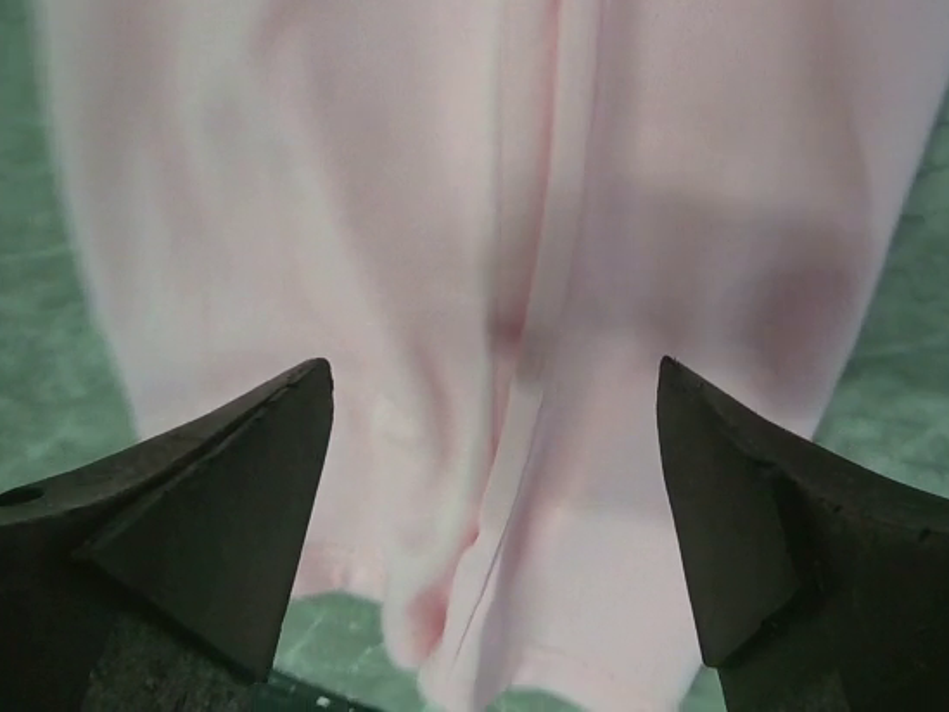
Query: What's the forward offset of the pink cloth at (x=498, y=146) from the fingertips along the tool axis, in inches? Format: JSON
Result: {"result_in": 2.0}
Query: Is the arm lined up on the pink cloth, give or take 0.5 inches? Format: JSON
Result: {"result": false}
